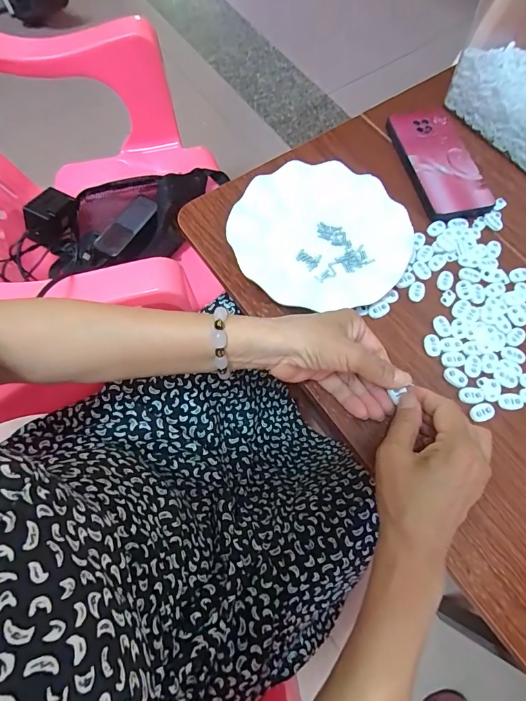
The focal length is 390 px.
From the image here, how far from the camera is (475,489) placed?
0.27m

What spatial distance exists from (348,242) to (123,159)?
1.818ft

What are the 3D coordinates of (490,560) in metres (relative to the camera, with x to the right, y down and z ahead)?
(0.189, 0.174, 0.321)

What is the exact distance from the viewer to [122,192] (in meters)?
0.71

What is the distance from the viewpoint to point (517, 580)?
317mm

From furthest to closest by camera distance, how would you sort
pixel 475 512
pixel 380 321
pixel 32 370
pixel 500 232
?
pixel 500 232 > pixel 380 321 > pixel 475 512 > pixel 32 370

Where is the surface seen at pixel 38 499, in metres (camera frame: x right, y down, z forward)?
(-0.121, 0.080, 0.209)

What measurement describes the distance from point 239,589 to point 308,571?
0.08m

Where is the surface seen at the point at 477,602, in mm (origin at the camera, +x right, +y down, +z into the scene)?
(170, 201, 308)

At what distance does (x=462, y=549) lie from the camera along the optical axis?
322mm

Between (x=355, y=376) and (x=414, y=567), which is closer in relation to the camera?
(x=414, y=567)

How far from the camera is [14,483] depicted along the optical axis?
0.21 meters

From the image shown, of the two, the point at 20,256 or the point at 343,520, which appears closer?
the point at 343,520

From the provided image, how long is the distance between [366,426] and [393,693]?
188mm

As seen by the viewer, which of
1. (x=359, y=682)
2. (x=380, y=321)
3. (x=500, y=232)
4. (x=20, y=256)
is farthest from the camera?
(x=20, y=256)

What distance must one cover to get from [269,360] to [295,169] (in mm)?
248

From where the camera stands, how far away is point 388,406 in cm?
34.0

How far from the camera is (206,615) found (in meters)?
0.34

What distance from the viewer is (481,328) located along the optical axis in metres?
0.39

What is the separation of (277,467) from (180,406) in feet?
0.55

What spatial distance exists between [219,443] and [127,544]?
206mm

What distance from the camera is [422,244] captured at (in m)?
0.43

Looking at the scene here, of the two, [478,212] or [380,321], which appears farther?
[478,212]
